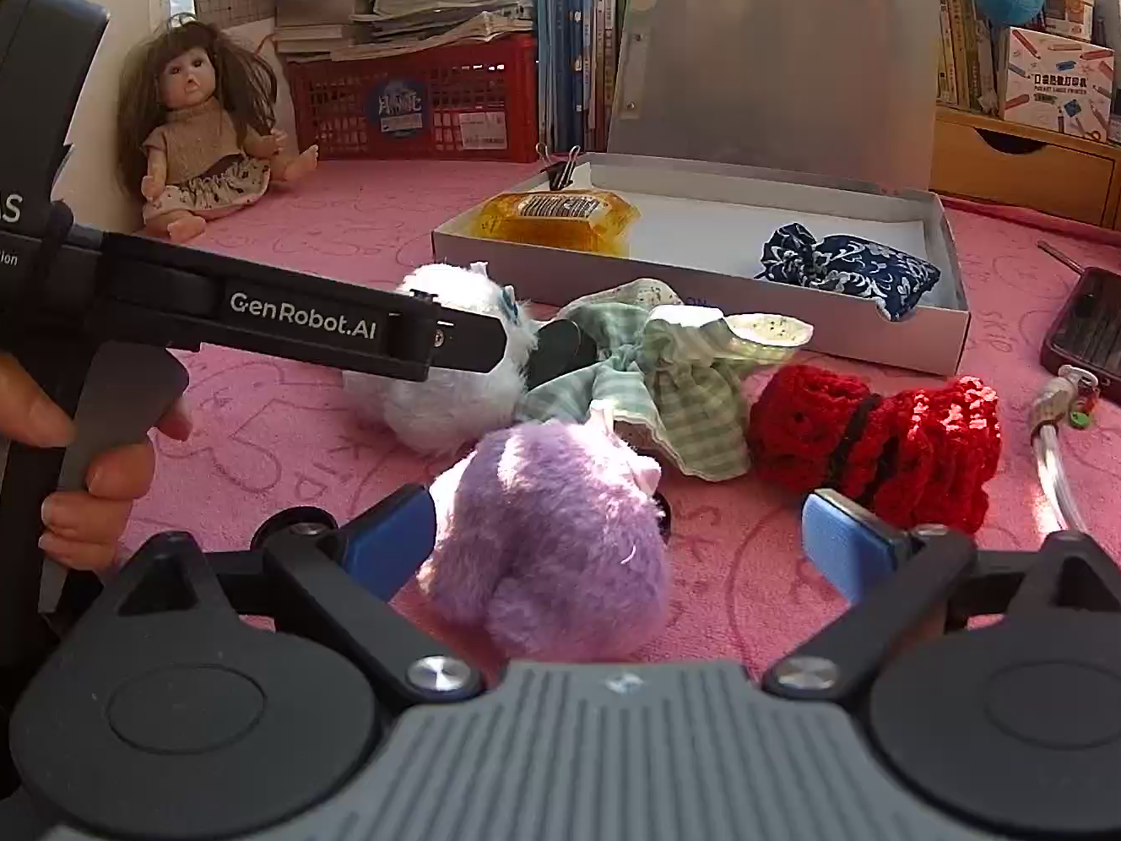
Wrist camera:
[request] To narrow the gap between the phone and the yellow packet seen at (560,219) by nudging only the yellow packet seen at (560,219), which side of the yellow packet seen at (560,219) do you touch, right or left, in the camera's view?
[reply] Left
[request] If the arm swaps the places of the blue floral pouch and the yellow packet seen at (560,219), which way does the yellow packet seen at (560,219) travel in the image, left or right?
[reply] Right
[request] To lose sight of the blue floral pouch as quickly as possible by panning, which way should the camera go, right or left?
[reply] Left
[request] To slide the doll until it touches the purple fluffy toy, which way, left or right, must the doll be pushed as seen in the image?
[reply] Right
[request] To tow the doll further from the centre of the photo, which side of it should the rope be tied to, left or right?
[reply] Left
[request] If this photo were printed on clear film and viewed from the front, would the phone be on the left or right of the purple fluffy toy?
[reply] Right
